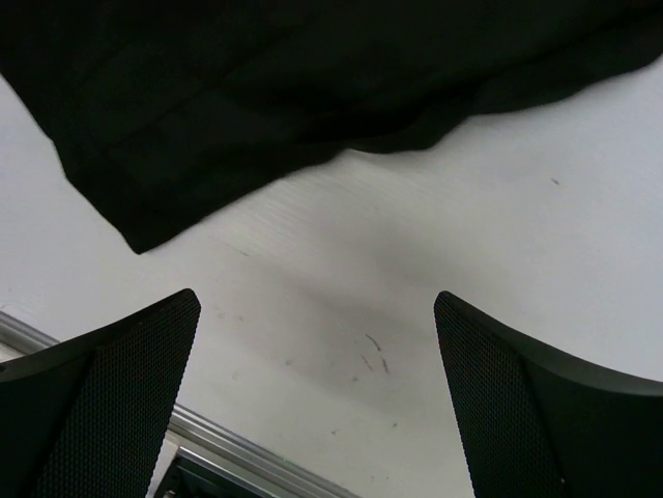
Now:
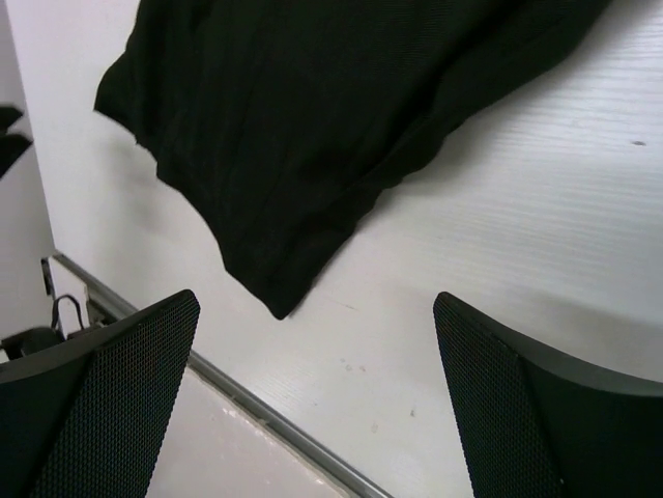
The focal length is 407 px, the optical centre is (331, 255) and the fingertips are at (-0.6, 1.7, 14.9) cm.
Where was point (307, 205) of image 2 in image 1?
[241, 135]
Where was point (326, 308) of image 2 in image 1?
[209, 250]
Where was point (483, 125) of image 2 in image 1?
[467, 128]
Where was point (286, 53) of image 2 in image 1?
out of view
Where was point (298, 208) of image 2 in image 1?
[227, 133]
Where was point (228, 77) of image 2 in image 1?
out of view
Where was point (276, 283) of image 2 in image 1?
[152, 212]
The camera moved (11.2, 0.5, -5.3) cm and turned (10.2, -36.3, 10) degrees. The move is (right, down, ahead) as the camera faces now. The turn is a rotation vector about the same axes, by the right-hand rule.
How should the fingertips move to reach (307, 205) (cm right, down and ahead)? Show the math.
In image 1: (241, 135)
Lens distortion: small
With the camera's turn undone = (241, 135) rotated by (-10.2, 36.3, -10) degrees = (494, 202)
Parallax in x = 494 − 307 = 187 px
Pixels from centre = 494 − 331 = 163 px
Depth = (focal length × move right − pixels from centre × move ahead) ÷ parallax = (407 × 11.2 − 163 × (-5.3)) ÷ 187 = (4558.4 − (-863.9)) ÷ 187 = 5422.3 ÷ 187 = 29.0 cm
Right of the camera = (x − centre x) × depth ÷ focal length = (307 − 331) × 29.0 ÷ 407 = -1.7 cm
Down from the camera = (y − centre y) × depth ÷ focal length = (205 − 255) × 29.0 ÷ 407 = -3.6 cm
Offset = (right, down, depth) − fingertips = (-1.7, -3.6, 29.0) − (-0.6, 1.7, 14.9) = (-1.1, -5.3, 14.1) cm
Between the fingers? no
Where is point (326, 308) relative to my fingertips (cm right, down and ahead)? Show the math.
In image 1: (209, 250)
Lens distortion: small
With the camera's turn undone = (209, 250) rotated by (-10.2, 36.3, -10) degrees = (484, 324)
Parallax in x = 484 − 326 = 158 px
Pixels from centre = 484 − 331 = 153 px
Depth = (focal length × move right − pixels from centre × move ahead) ÷ parallax = (407 × 11.2 − 153 × (-5.3)) ÷ 158 = (4558.4 − (-810.9)) ÷ 158 = 5369.3 ÷ 158 = 34.0 cm
Right of the camera = (x − centre x) × depth ÷ focal length = (326 − 331) × 34.0 ÷ 407 = -0.4 cm
Down from the camera = (y − centre y) × depth ÷ focal length = (308 − 255) × 34.0 ÷ 407 = 4.4 cm
Offset = (right, down, depth) − fingertips = (-0.4, 4.4, 34.0) − (-0.6, 1.7, 14.9) = (0.2, 2.7, 19.1) cm
Between the fingers? no
